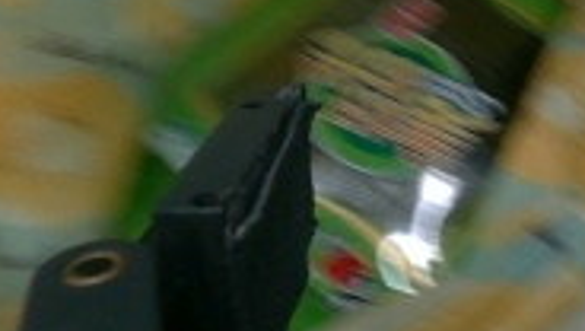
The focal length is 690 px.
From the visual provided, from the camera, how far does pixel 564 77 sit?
202 millimetres

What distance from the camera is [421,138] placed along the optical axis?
0.210 meters

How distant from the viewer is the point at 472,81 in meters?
0.215

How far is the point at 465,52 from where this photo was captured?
219mm

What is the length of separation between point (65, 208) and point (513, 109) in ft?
0.434

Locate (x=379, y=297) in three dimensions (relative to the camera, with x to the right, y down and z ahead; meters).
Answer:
(0.024, 0.035, 0.191)

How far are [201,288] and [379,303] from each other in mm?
118

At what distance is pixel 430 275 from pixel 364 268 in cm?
1.8

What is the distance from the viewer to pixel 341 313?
18.9 cm

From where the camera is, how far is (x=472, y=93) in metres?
0.213

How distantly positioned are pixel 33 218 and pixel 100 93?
0.037 metres

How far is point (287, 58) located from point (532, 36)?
82 millimetres

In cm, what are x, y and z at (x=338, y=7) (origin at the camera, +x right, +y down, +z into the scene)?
(1.5, -5.2, 22.5)

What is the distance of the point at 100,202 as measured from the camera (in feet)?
0.680

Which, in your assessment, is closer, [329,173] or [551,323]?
[551,323]

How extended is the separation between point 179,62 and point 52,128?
0.039 meters

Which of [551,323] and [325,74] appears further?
[325,74]

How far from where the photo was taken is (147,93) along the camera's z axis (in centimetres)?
21.6

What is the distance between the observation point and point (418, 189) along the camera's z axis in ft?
0.667

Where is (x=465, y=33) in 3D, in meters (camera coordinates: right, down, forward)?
(0.057, -0.044, 0.222)

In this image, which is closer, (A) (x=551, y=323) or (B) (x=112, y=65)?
(A) (x=551, y=323)
